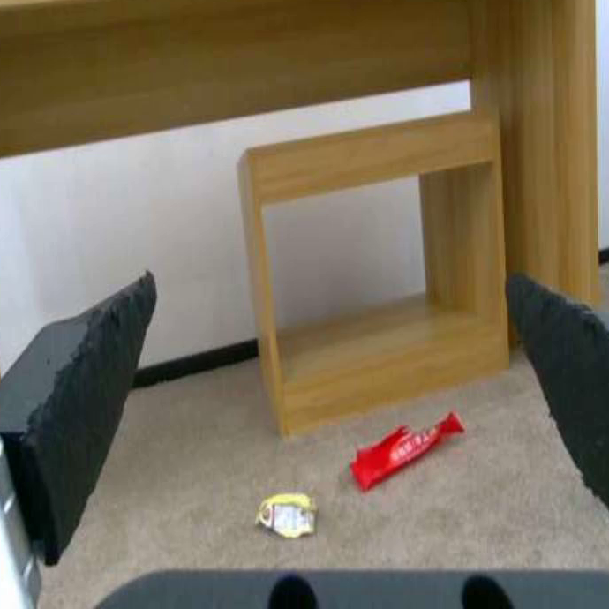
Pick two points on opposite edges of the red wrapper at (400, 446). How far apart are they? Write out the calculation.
Physical size ≈ 22.2 cm
Opposite edges: (354, 475), (455, 413)
Apparent size = sqrt((455 - 354)^2 + (475 - 413)^2) = 119 px
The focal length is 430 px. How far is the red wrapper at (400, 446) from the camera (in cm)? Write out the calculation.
Distance = focal length * physical size / apparent size = 430 * 22.2 / 119 = 80.2 cm
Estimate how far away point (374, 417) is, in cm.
95.5
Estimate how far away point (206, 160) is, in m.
1.321
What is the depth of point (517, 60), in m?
0.985
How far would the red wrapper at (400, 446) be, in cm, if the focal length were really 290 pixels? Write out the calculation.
Distance = focal length * physical size / apparent size = 290 * 22.2 / 119 = 54.1 cm
